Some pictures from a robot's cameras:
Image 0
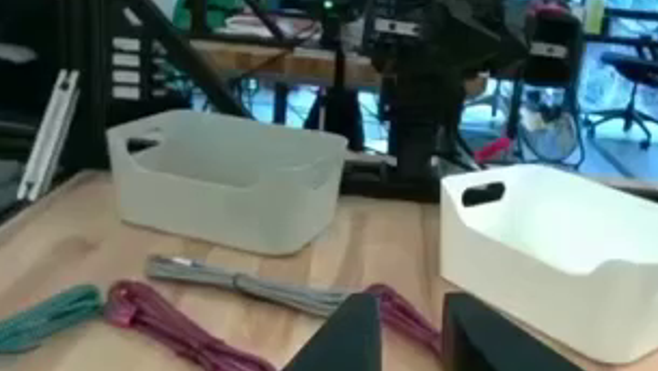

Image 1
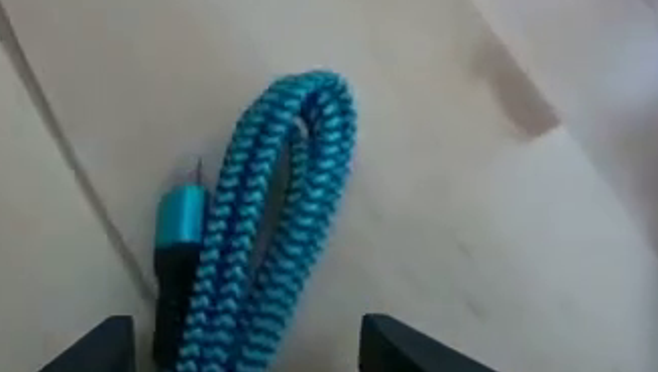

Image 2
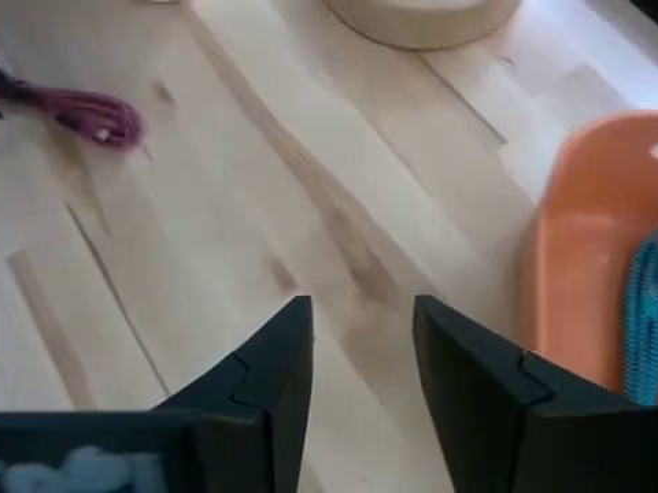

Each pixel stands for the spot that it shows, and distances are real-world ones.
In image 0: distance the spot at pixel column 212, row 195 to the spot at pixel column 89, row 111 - 25.8 cm
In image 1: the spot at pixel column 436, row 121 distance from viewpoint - 13.4 cm
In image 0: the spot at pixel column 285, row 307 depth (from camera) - 51.3 cm
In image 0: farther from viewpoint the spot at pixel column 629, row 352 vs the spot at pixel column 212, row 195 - the spot at pixel column 212, row 195
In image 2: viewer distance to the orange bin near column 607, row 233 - 23.2 cm
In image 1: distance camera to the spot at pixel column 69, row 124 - 11.9 cm
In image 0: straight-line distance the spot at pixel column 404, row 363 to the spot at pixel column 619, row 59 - 444.5 cm
